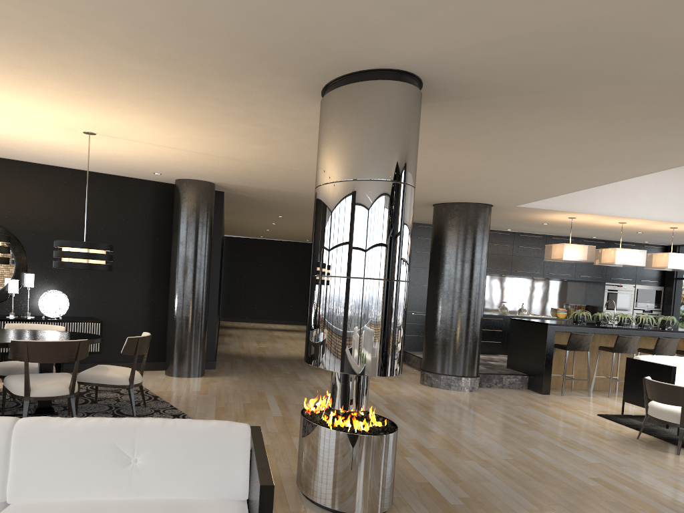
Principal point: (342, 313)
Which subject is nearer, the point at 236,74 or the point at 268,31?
the point at 268,31

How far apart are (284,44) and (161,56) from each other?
83cm

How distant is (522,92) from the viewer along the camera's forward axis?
3760mm

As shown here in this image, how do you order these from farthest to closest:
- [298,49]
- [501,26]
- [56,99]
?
[56,99]
[298,49]
[501,26]

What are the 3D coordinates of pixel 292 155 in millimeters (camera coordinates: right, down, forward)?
(-515, -1631, 6097)

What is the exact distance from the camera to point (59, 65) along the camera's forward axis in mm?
3827

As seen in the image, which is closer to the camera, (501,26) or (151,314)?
(501,26)

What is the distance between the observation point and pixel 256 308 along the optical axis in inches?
754

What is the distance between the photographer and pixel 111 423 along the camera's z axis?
249 cm

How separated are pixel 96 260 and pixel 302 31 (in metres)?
3.50

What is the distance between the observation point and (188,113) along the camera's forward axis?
4.78 meters

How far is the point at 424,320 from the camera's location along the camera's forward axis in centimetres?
1163

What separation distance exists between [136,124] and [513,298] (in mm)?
9393

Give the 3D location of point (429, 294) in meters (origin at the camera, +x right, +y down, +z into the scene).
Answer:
(1.33, -0.27, 8.91)

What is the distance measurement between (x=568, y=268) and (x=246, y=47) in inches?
405

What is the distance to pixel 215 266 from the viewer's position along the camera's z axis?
29.6 ft

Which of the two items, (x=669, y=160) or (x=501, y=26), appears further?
(x=669, y=160)

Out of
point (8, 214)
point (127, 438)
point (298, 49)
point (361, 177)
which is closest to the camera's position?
point (127, 438)

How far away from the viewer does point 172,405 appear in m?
6.39

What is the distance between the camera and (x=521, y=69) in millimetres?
3383

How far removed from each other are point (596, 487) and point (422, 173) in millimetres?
3702

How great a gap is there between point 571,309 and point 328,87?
10410 mm

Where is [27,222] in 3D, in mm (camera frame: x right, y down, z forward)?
(-4042, -1169, 7583)
